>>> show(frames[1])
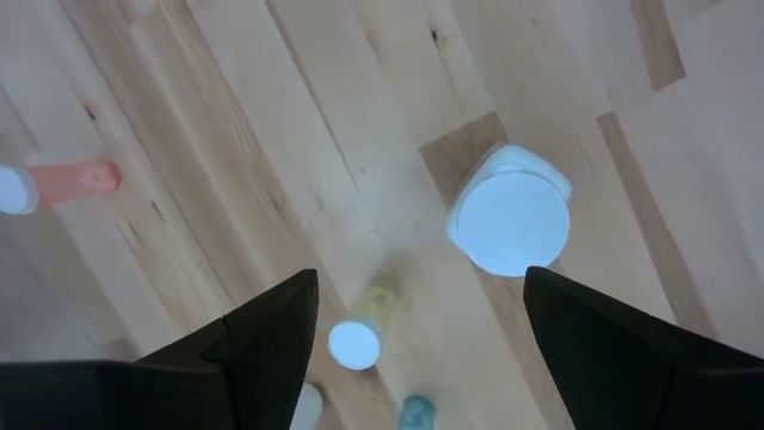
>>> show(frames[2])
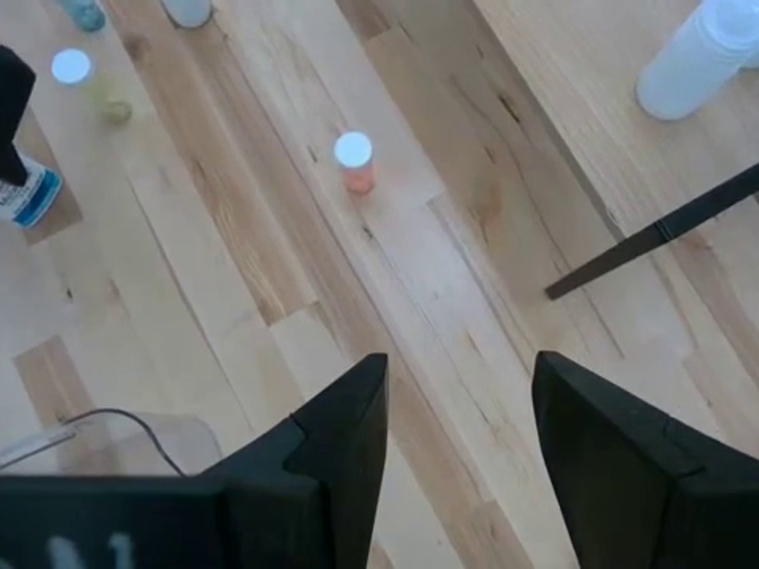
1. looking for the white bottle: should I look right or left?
right
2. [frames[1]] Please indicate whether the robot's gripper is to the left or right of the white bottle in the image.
left
